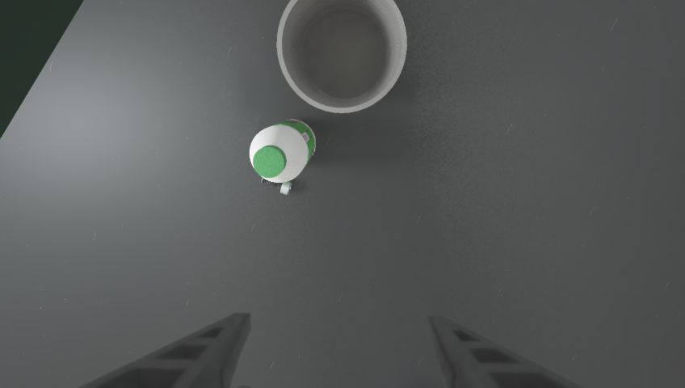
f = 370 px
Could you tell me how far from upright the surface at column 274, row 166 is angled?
90 deg
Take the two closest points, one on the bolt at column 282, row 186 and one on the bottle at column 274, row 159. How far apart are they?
19 mm
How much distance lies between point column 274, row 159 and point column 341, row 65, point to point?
178 mm
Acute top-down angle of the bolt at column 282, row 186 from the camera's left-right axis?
21 deg
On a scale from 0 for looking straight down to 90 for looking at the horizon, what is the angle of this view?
16 deg
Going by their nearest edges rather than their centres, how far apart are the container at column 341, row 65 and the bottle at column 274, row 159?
35 mm
